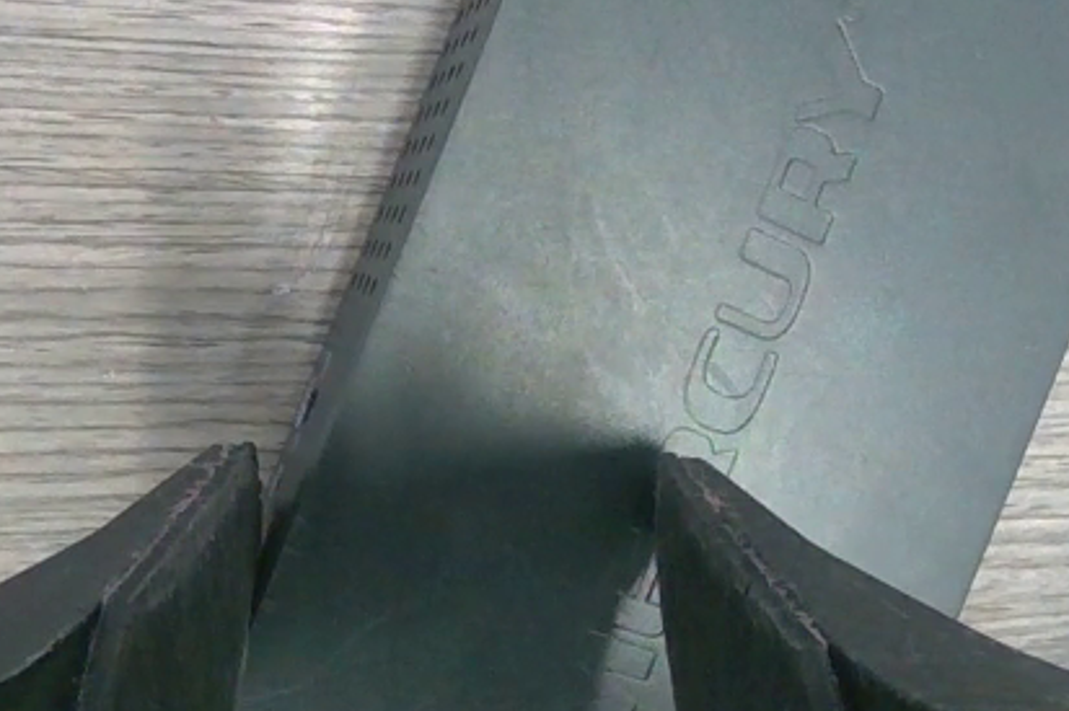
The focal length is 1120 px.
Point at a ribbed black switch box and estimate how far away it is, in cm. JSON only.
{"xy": [793, 102], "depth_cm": 14.7}
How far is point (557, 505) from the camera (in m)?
0.145
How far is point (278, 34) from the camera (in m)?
0.155
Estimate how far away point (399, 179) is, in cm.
15.3
